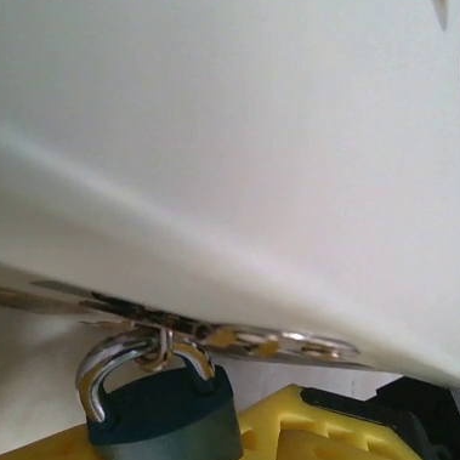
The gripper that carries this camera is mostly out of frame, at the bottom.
the padlock left-right offset relative to the gripper	left by 0.5 cm
lens-to-padlock distance	7.7 cm
